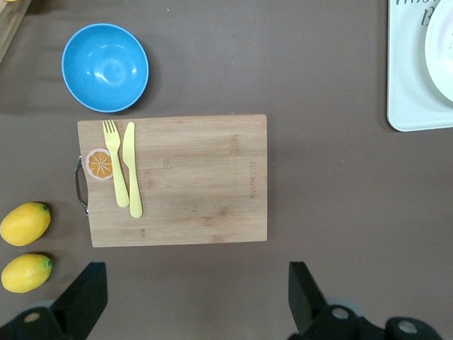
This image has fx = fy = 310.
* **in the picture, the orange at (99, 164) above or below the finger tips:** above
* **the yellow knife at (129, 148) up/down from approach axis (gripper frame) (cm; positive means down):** -4
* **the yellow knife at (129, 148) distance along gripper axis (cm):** 38
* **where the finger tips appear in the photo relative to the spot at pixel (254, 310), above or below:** above
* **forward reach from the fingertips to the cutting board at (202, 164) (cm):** 39
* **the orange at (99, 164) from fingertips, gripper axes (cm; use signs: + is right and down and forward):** (-20, -1, 38)
